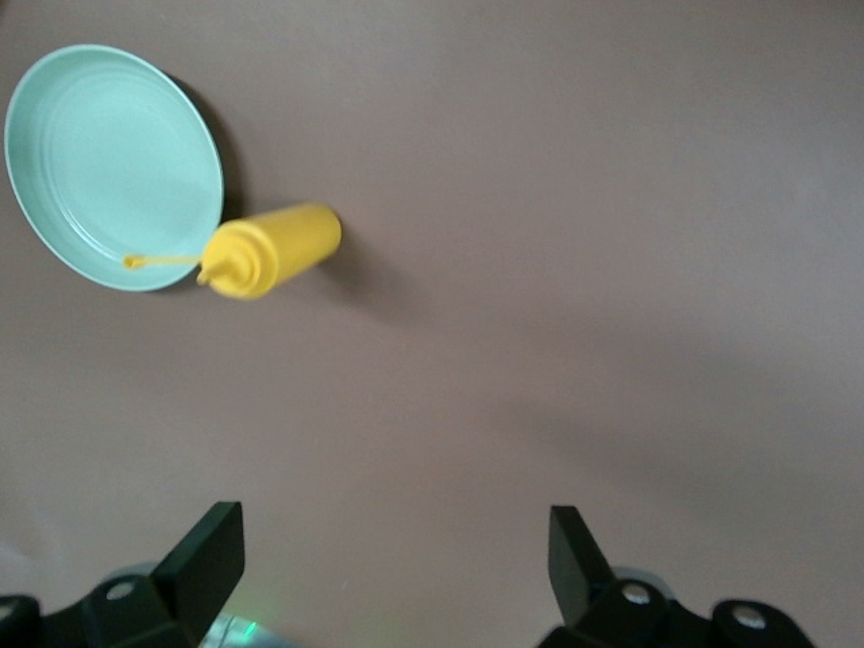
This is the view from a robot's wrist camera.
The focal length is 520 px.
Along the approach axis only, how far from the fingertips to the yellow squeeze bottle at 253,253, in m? 0.163 m
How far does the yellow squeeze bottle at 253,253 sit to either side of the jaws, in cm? left: 9.8 cm
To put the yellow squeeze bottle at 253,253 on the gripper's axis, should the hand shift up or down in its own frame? up
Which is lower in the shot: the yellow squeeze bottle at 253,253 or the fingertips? the fingertips
